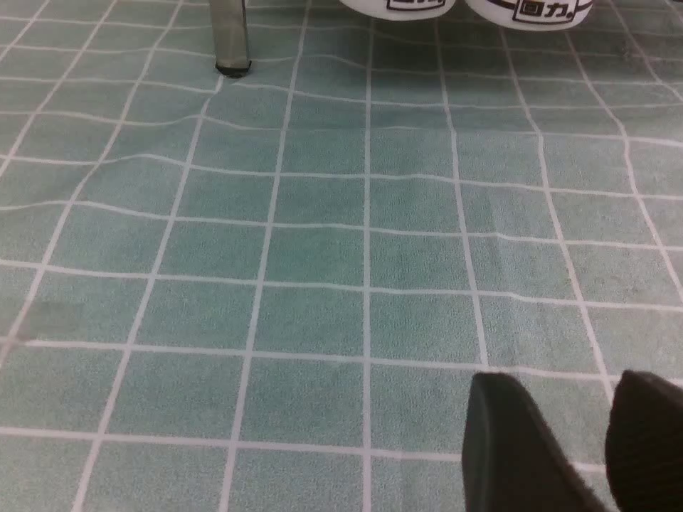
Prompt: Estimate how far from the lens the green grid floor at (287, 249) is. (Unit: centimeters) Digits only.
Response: 30.0

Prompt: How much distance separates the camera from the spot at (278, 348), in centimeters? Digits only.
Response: 25.9

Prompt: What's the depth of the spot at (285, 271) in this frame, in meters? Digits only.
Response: 0.291

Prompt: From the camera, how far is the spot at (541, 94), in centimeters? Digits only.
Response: 40.8

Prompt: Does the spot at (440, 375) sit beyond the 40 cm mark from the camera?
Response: Nope

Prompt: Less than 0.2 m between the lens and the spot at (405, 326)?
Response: Nope

